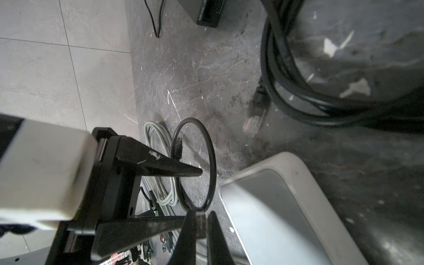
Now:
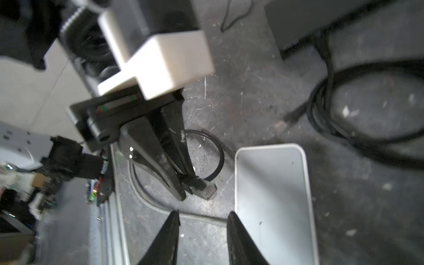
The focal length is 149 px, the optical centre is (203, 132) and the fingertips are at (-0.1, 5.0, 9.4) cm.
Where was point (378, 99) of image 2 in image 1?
out of view
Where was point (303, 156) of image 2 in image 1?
[287, 178]
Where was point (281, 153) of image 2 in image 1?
[261, 182]
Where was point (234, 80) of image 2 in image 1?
[190, 85]
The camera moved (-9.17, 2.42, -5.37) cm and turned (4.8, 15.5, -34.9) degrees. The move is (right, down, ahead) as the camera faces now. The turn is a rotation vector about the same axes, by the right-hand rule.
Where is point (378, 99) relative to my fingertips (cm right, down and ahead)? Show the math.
In image 1: out of view, so can't triangulate
Estimated depth ~ 14.1 cm
Right of the camera ~ 16.6 cm
Down from the camera ~ -2.9 cm
From the fingertips = (right, down, depth) - fingertips = (16.6, -2.9, 14.1) - (-0.1, 5.0, 9.4) = (16.7, -7.9, 4.7) cm
If I closed now, would that point be between the fingertips? no
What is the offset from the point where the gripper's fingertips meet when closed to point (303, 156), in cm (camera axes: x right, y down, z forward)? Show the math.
In image 1: (287, 178)
Lens distortion: small
Without the rotation = (287, 178) rotated by (-4.8, -15.5, 34.9) degrees = (203, 214)
Disparity in x = 203 - 303 = -100 px
Pixels from centre = 203 - 203 = 0 px
Depth = (focal length * move right - pixels from centre * move ahead) / disparity = (149 * (-9.17) - 0 * (-5.37)) / (-100) = (-1366.33 - 0) / (-100) = -1366.33 / (-100) = 13.7 cm
Right of the camera ~ 9.3 cm
Down from the camera ~ 2.0 cm
From the fingertips = (right, down, depth) - fingertips = (9.3, 2.0, 13.7) - (-0.1, 5.0, 9.4) = (9.4, -3.0, 4.3) cm
If I closed now, would that point be between the fingertips? no
